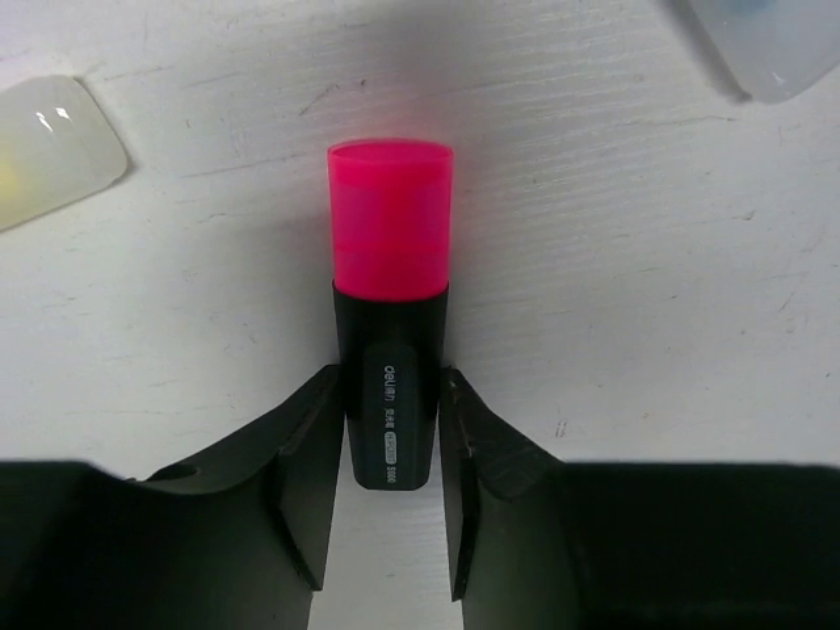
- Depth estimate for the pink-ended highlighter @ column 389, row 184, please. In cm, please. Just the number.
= 10.4
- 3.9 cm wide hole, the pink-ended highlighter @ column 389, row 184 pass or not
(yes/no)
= Yes.
